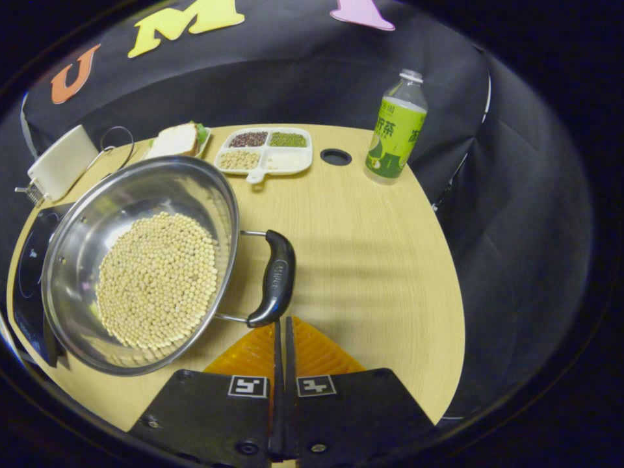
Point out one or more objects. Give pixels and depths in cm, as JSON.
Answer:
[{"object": "round stainless-steel pot", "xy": [122, 260], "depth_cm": 18.8}, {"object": "wooden counter", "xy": [369, 260], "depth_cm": 23.5}]

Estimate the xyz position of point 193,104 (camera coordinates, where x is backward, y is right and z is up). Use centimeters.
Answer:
(-41.1, -31.3, 42.6)

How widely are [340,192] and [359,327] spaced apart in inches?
8.11

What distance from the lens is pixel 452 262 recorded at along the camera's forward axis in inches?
9.60

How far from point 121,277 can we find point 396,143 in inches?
16.32

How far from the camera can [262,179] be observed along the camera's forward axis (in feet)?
0.994

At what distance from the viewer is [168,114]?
40.9 cm

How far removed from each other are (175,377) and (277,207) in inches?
9.60

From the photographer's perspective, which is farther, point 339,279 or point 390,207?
point 390,207

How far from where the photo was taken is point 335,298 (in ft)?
0.673

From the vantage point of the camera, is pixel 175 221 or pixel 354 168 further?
pixel 354 168

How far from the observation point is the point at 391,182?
1.035 feet

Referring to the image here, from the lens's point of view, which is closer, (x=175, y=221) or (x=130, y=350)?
(x=130, y=350)

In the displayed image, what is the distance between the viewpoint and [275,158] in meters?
0.319

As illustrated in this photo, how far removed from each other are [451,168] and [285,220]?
73.4 centimetres

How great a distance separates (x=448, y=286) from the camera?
0.728 feet

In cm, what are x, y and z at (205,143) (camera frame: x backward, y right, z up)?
(-34.0, -20.2, 20.8)

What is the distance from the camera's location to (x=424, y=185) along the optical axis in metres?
0.714
